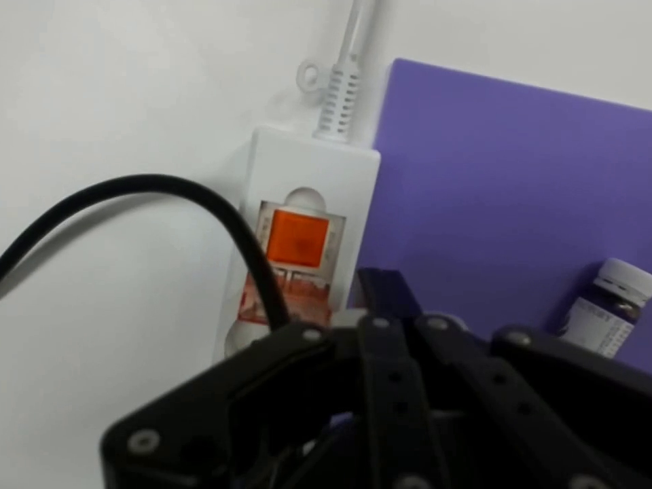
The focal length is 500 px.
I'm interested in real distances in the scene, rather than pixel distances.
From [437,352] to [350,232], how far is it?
0.079 meters

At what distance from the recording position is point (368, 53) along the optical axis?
0.212 metres

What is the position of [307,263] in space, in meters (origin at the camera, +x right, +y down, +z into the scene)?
(-0.007, 0.007, 0.188)

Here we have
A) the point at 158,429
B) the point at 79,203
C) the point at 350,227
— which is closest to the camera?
the point at 158,429

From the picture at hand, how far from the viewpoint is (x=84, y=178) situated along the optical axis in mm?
212

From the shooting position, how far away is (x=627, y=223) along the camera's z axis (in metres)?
0.235

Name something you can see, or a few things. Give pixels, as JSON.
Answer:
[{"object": "black cord", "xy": [147, 183]}]

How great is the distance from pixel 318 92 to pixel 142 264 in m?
0.109

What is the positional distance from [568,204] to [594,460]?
176 millimetres

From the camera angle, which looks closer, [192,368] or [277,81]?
[277,81]

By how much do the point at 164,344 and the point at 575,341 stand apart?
0.615ft

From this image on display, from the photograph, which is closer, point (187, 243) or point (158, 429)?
point (158, 429)

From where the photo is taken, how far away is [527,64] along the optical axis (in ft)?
0.714

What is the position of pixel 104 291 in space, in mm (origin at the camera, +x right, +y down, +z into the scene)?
(-102, 21, 223)

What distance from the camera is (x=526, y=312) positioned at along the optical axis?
24.2 centimetres

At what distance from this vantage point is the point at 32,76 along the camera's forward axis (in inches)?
7.92

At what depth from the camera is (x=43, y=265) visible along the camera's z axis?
0.218 metres

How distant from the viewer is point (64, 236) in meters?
0.216
